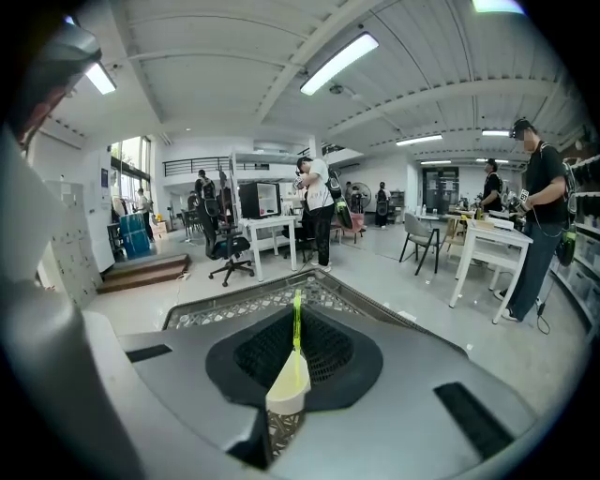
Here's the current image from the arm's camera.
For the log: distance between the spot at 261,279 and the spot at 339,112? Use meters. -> Roughly 3.46 meters.
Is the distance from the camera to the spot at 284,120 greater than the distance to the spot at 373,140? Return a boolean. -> False
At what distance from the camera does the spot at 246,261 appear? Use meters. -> Roughly 2.05 meters.
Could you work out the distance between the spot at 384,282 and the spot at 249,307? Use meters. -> Roughly 1.59 meters.
